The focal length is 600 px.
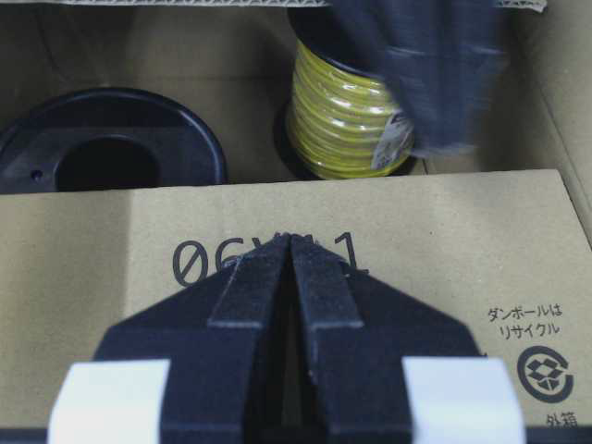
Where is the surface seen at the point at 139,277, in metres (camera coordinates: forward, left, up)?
(0.191, 0.049, -0.015)

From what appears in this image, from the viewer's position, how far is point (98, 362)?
84 mm

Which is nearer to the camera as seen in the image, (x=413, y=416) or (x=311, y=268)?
(x=413, y=416)

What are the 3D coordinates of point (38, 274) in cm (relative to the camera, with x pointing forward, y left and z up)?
(19.1, 8.1, -1.4)

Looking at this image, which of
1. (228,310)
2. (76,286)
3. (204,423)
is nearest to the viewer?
(204,423)

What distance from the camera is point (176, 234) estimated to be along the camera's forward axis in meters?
0.201

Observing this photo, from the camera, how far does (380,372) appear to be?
0.082 m

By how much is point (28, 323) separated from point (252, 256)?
3.39 inches

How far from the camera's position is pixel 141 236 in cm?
20.0

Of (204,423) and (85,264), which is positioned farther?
(85,264)

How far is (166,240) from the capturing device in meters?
0.200

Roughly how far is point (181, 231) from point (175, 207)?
0.034ft

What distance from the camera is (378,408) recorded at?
0.253 ft

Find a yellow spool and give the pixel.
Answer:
[344,115]

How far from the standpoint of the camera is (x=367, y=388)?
0.079 metres

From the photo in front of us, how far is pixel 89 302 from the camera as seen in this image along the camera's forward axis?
186mm

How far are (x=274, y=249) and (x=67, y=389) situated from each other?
0.236ft

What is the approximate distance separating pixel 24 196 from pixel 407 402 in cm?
17.2
